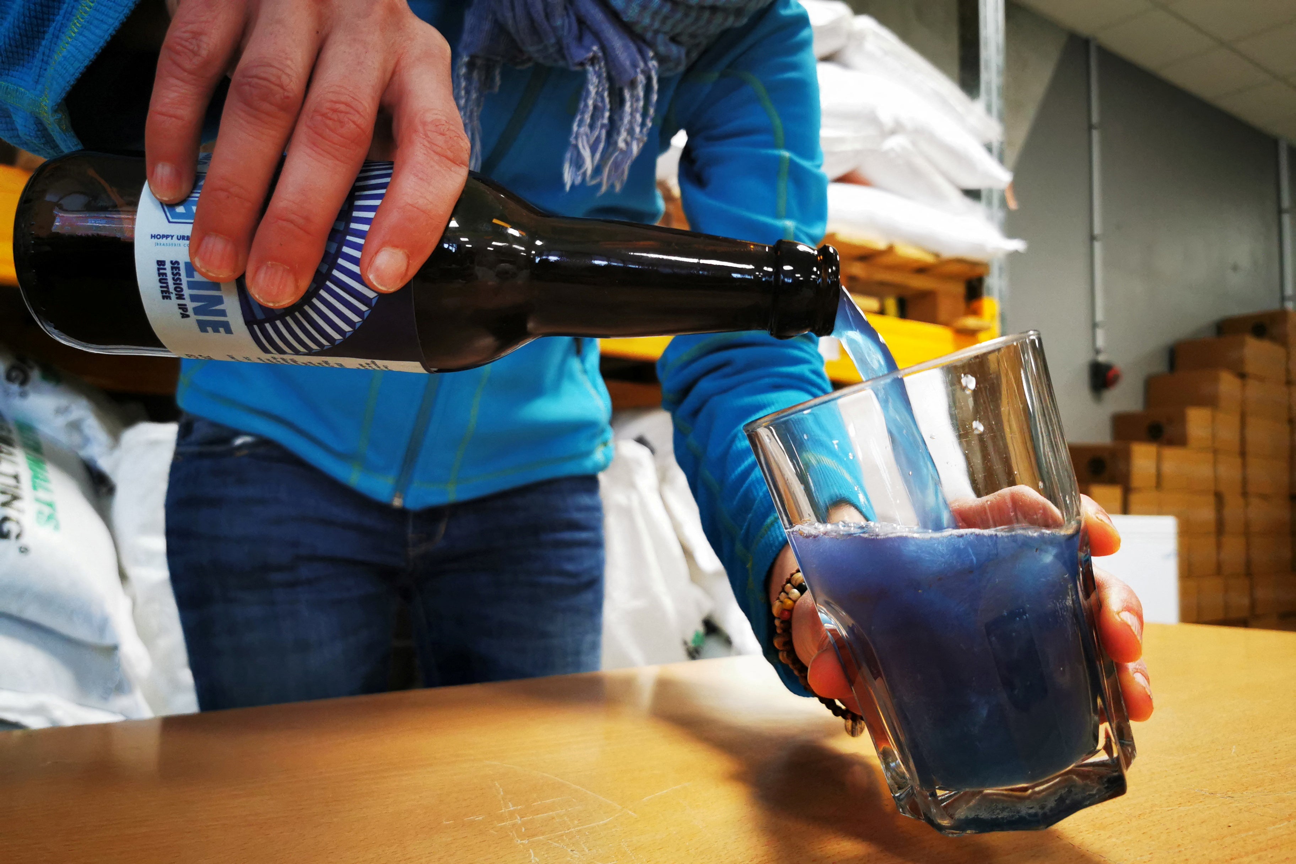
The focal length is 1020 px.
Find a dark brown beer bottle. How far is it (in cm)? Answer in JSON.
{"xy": [416, 327], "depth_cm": 28.4}
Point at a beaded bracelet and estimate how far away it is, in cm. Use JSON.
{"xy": [791, 652], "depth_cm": 34.1}
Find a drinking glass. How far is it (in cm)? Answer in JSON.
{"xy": [955, 584], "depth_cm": 24.1}
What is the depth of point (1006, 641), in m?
0.240
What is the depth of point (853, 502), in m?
0.249
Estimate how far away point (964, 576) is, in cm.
24.1
